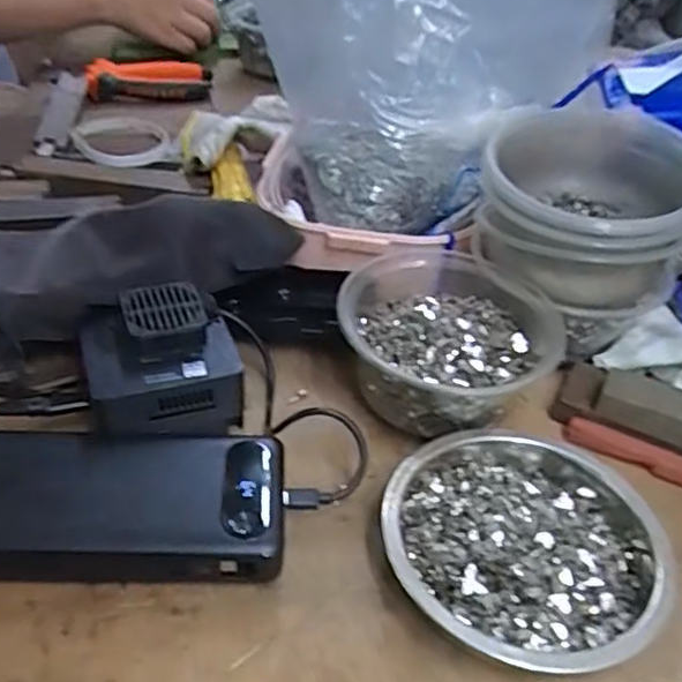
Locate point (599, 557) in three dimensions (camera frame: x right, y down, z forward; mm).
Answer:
(115, 98, 317)

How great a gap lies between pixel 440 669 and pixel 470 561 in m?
0.046

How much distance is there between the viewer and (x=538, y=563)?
0.967 ft

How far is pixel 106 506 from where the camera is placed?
0.308 m

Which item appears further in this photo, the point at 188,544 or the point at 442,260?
the point at 442,260

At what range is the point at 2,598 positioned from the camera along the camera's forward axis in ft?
0.965

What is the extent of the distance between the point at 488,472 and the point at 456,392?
0.163 feet

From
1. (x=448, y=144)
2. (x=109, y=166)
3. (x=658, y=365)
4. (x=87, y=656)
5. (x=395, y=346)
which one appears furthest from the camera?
(x=109, y=166)

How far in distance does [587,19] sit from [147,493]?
41.6cm

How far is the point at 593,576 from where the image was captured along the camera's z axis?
1.000 ft

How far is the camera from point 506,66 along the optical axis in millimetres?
491

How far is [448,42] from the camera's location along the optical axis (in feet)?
1.499

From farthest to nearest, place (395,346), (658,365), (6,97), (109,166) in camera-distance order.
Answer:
(6,97)
(109,166)
(658,365)
(395,346)

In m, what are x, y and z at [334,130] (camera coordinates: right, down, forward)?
(-0.005, -0.136, 0.471)

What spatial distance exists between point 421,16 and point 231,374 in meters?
0.250

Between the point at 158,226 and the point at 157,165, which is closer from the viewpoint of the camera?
the point at 158,226

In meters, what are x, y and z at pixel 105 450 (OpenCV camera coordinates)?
(-0.116, 0.054, 0.337)

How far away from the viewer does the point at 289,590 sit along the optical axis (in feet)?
1.021

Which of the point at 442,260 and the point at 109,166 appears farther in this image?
the point at 109,166

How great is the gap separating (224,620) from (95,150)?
1.435 feet

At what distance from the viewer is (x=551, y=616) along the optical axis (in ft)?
0.934

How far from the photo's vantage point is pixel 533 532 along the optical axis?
1.011ft

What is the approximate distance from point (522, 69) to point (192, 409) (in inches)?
12.87
